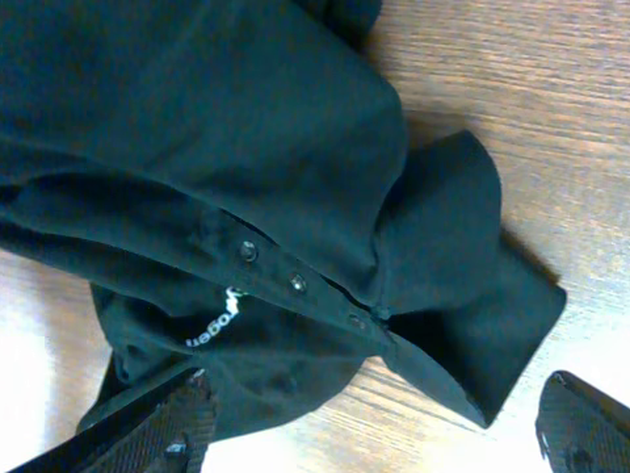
> Should someone behind the camera, looking the same way, grab the small white logo at pixel (204, 337) with their left or right hand if they want to reach across their body?
right
> Should the camera pan right to bring the small white logo at pixel (204, 337) to the centre of the shot?
no
